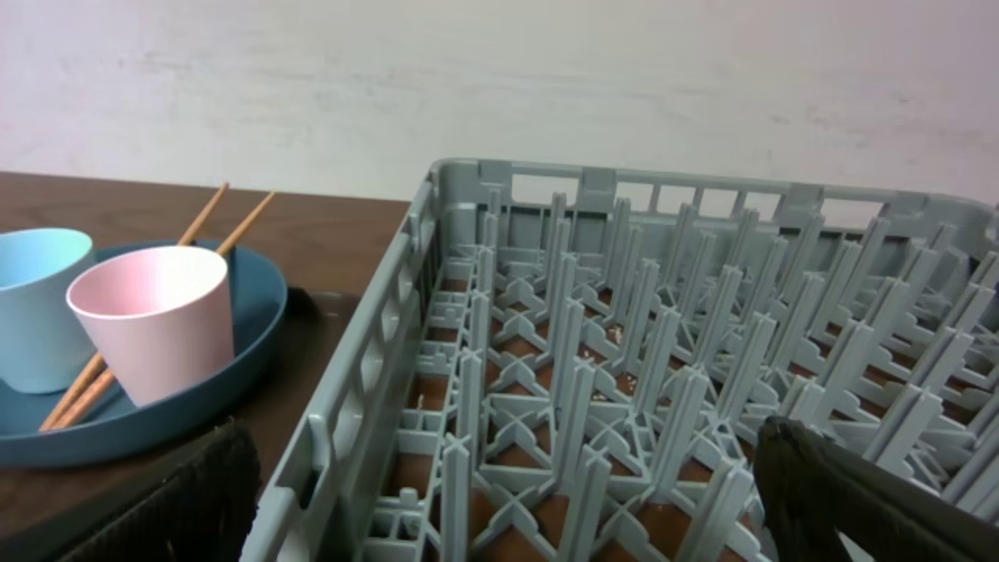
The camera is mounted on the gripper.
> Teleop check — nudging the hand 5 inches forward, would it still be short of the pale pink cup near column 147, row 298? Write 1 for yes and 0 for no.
1
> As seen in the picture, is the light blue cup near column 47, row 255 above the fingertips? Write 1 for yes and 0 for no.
1
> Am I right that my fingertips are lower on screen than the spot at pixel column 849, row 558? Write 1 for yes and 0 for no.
0
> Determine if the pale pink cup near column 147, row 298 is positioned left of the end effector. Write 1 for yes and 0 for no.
1
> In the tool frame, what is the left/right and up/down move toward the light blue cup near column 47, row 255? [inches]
11.1 inches to the left, 1.8 inches down
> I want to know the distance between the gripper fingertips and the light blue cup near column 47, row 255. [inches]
14.1 inches
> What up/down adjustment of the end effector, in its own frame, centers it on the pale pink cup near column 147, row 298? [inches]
2.6 inches down
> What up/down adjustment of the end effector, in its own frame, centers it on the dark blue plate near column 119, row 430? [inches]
4.0 inches down
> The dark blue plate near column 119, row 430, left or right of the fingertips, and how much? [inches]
7.4 inches to the left
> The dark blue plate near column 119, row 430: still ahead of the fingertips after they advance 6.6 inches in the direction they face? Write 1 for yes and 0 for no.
0
